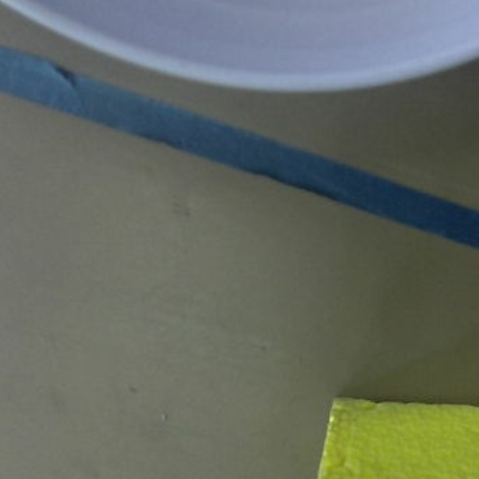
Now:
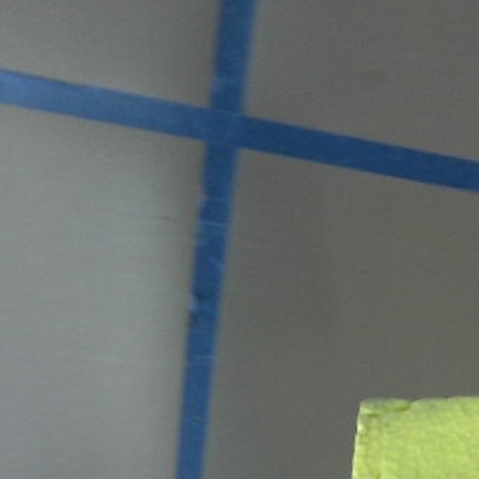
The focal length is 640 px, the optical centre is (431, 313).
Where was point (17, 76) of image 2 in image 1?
out of view
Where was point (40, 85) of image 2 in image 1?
out of view
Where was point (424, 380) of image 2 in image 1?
out of view
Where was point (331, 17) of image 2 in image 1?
out of view
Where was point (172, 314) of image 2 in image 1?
out of view
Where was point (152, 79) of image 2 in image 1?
out of view
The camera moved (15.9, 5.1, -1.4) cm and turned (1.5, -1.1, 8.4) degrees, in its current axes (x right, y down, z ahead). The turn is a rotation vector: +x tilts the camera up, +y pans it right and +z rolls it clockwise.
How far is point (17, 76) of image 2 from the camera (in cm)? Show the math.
Same point in image 1: out of view, so can't triangulate
Estimated depth ≈ 18.4 cm
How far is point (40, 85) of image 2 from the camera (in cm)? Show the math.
Same point in image 1: out of view, so can't triangulate
Estimated depth ≈ 18.5 cm
